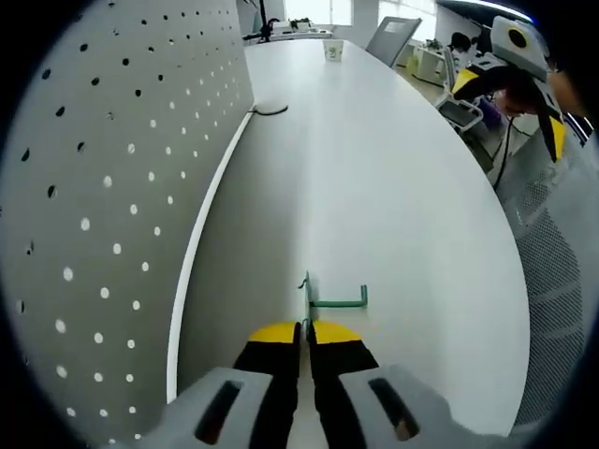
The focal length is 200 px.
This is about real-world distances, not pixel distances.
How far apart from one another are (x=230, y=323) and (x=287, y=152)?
0.592 feet

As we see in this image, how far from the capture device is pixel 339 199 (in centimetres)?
17.3

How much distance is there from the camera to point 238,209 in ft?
0.571

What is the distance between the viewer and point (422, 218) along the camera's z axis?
159 millimetres

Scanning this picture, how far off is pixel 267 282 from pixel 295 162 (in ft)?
0.418

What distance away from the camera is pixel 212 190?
0.184 m

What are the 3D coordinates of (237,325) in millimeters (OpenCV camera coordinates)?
(-47, 68, 124)

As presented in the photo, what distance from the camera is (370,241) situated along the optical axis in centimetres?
15.1

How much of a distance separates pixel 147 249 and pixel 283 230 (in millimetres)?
105

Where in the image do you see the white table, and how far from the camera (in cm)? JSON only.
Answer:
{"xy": [374, 187], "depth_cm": 17.9}

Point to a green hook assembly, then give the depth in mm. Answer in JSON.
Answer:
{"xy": [337, 304], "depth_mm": 126}

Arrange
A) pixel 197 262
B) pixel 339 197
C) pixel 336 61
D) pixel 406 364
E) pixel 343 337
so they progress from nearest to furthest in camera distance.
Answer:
1. pixel 343 337
2. pixel 406 364
3. pixel 197 262
4. pixel 339 197
5. pixel 336 61

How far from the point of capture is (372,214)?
0.163m

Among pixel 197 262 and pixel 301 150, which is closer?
pixel 197 262

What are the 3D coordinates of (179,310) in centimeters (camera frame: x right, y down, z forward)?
(-9.8, 6.4, 12.5)

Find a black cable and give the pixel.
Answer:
(271, 113)

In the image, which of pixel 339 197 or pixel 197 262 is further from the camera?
pixel 339 197

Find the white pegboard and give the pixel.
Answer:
(103, 187)

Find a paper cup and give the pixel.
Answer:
(334, 48)

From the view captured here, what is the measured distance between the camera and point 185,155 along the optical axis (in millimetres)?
132

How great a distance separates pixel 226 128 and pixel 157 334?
8.52 inches

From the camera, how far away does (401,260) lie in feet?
0.462
